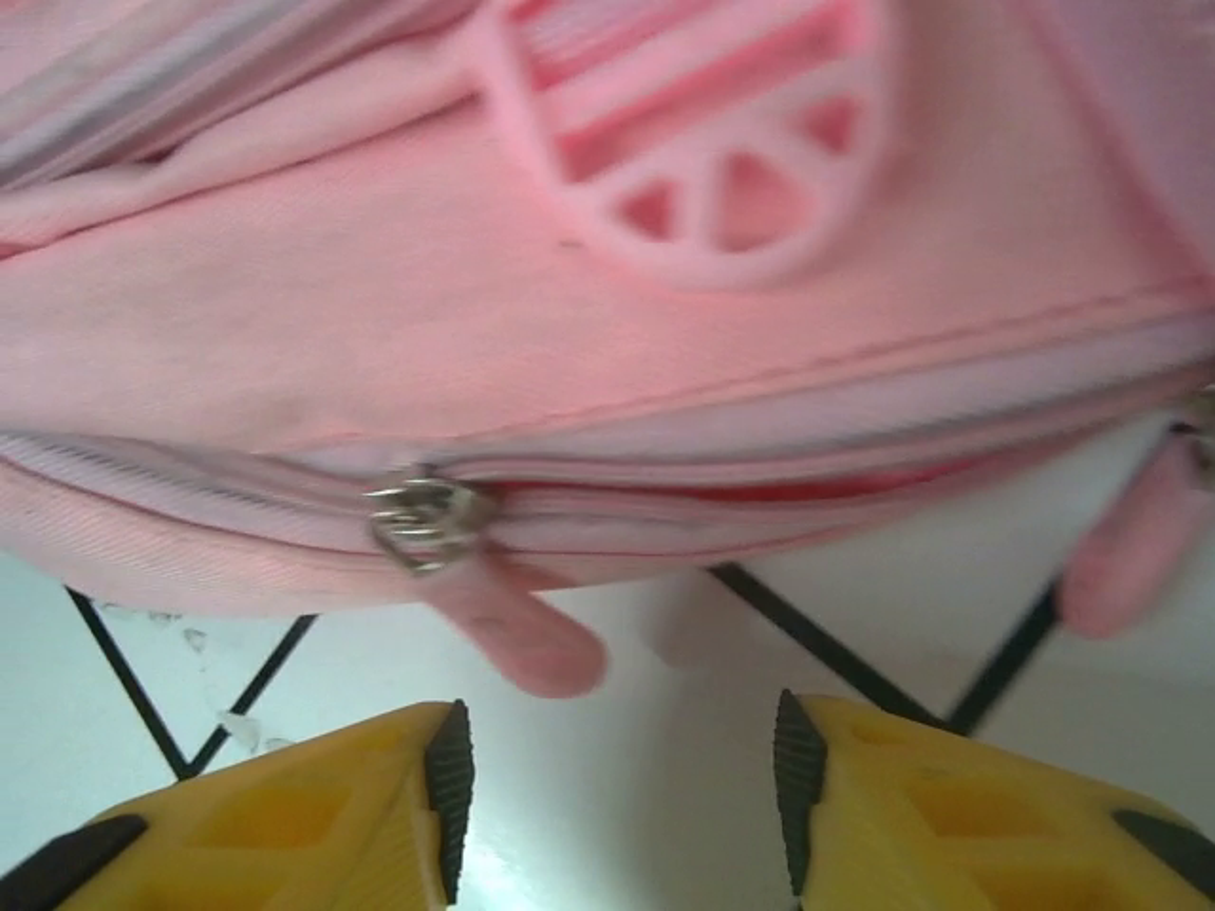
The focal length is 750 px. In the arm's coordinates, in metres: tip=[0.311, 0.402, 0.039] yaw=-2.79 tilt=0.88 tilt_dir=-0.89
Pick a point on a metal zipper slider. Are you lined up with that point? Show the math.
Metal zipper slider: pixel (426, 519)
Going straight down, the gripper lands at: (682, 738)
Gap right in the picture ≈ -0.019 m
Gap up in the picture ≈ 0.026 m
Picture right, in the arm's axes = (cos(yaw), sin(yaw)) = (cos(-2.79), sin(-2.79)) = (-0.939, -0.344)
Picture up, in the arm's axes = (-sin(yaw), cos(yaw)) = (0.344, -0.939)
Move = gap right × picture right + gap up × picture up = -0.019 × (-0.939, -0.344) + 0.026 × (0.344, -0.939) = (0.027, -0.018) m
Goal = tip + move = (0.311, 0.402) + (0.027, -0.018) = (0.338, 0.384) m
Length of the move = √(0.027² + (-0.018)²) = 0.032 m
Lined up (within 0.02 m)? 0.032 ≥ 0.02, so no
